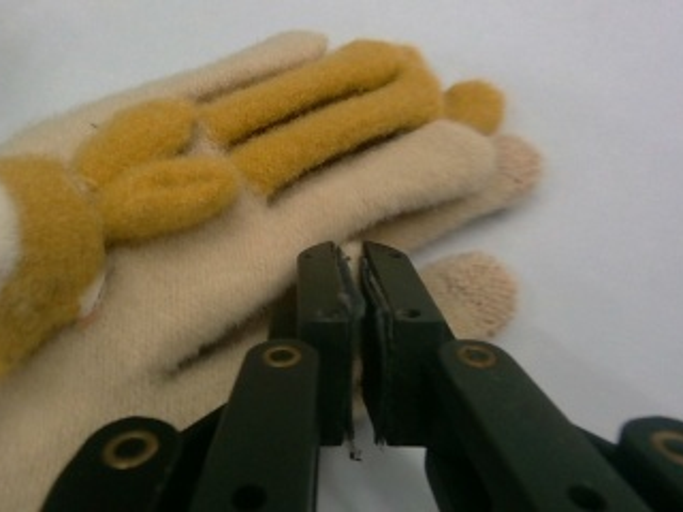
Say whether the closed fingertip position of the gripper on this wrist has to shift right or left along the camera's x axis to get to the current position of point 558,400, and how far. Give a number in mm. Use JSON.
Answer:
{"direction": "right", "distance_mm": 51}

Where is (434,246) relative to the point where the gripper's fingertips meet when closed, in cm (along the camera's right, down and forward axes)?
(2.5, -0.9, 1.7)

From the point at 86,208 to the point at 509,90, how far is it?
139 millimetres

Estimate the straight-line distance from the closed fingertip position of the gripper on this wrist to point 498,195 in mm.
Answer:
52

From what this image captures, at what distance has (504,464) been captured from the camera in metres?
0.050

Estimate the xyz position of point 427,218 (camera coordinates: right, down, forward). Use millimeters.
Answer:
(20, -9, 112)

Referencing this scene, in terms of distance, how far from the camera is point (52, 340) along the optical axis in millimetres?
75

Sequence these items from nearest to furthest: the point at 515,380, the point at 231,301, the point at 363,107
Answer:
1. the point at 515,380
2. the point at 231,301
3. the point at 363,107

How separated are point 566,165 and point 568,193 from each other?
1.0 cm

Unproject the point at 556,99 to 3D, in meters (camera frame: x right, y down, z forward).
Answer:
(0.071, -0.052, 0.159)

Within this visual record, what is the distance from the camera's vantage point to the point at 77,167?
0.284 feet

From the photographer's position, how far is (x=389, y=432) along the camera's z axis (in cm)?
7.5

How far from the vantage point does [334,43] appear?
0.582 ft

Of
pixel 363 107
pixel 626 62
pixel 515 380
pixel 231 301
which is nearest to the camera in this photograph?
pixel 515 380

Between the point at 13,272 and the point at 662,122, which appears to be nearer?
the point at 13,272

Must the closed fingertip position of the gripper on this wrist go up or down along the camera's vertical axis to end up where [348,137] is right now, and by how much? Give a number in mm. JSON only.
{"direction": "up", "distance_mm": 32}

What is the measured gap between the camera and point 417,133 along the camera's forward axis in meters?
0.123

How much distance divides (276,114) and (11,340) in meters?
0.068

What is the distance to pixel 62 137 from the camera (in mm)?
87

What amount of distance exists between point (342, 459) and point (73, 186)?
0.266ft

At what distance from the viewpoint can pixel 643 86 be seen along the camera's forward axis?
0.523ft

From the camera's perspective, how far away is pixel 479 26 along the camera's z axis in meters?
0.177

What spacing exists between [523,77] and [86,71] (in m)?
0.168

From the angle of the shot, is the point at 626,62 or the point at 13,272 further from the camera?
the point at 626,62

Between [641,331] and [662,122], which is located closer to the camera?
[641,331]

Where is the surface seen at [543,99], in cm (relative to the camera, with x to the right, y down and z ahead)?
(6.7, -5.2, 15.9)
